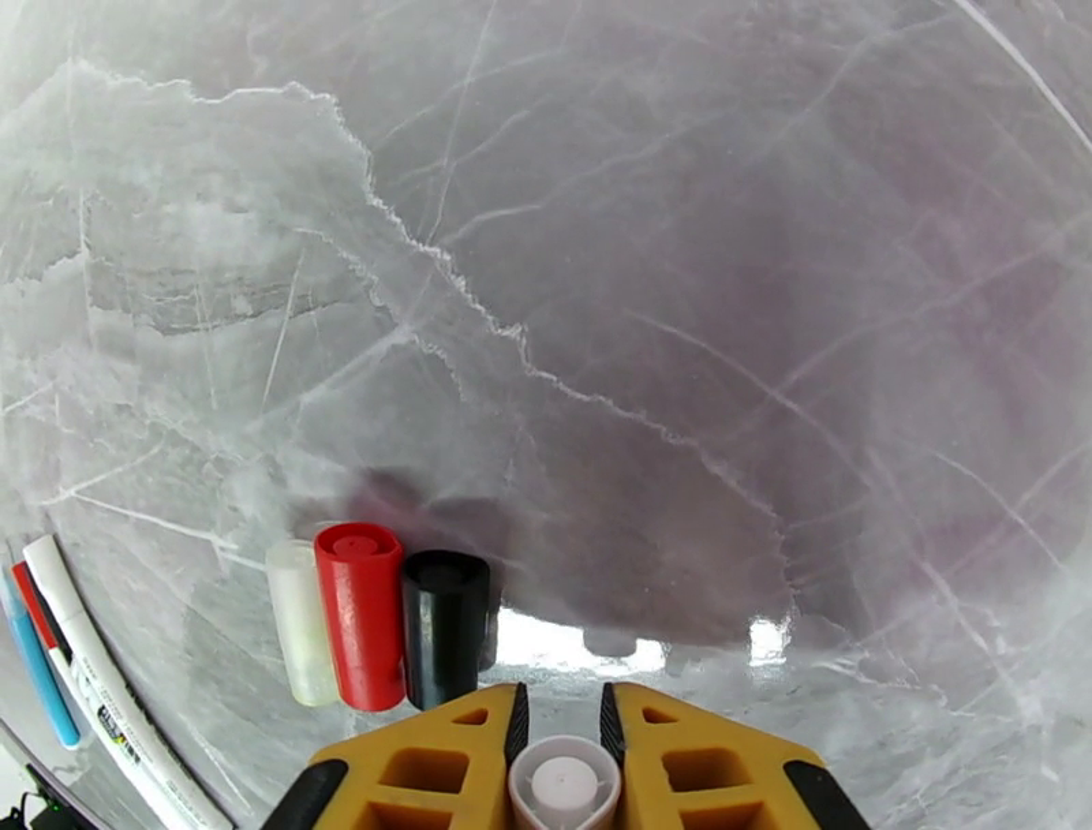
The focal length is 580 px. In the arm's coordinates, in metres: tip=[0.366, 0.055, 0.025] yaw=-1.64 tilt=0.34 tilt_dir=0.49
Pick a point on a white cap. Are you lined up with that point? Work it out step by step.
White cap: at (564, 789)
Spot straight below the gripper: (574, 704)
Gap right in the image ≈ 0.003 m
Gap up in the image ≈ 0.005 m, ignoring height (the point only appears below the landing spot because of the viewpoint)
Image right, in the arm's axes = (cos(yaw), sin(yaw)) = (cos(-1.64), sin(-1.64)) = (-0.069, -0.998)
Image up, in the arm's axes = (-sin(yaw), cos(yaw)) = (0.998, -0.069)
Move = gap right * image right + gap up * image up = 0.003 * (-0.069, -0.998) + 0.005 * (0.998, -0.069) = (0.005, -0.003) m
Target = tip + move = (0.366, 0.055) + (0.005, -0.003) = (0.371, 0.052) m
Distance to move = sqrt(0.005^2 + (-0.003)^2) = 0.006 m
Lined up (within 0.02 m)? 0.006 < 0.02, so yes
